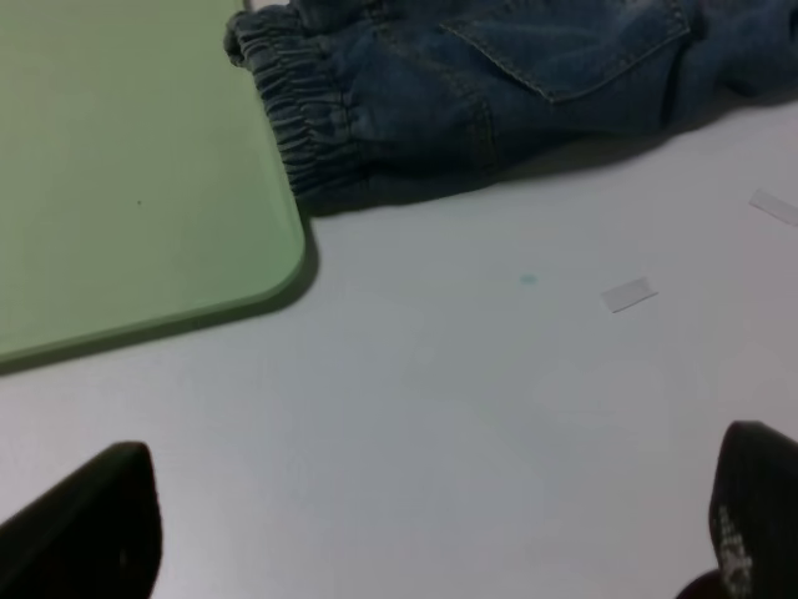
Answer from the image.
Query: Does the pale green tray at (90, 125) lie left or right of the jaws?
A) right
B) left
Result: B
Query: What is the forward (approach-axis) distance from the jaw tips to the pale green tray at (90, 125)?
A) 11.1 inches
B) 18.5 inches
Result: A
